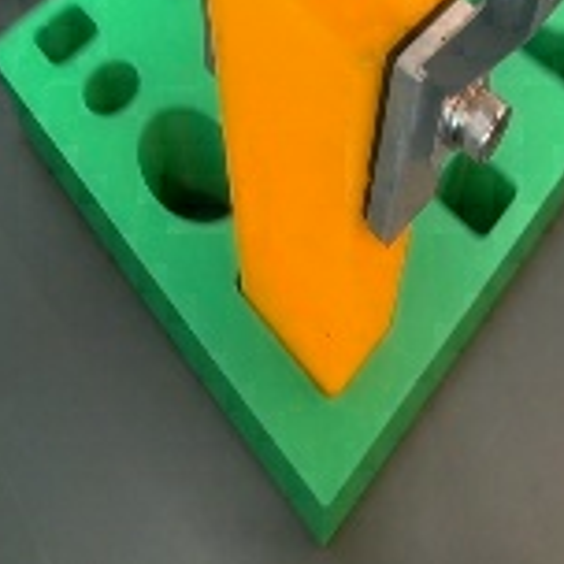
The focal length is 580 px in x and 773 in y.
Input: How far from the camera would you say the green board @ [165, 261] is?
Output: Maybe 9.0 inches.
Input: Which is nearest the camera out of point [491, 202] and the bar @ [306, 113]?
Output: The bar @ [306, 113] is in front.
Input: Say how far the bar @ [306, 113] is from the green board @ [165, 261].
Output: Roughly 4.6 inches.
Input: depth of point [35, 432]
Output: Point [35, 432] sits about 10.1 inches away.
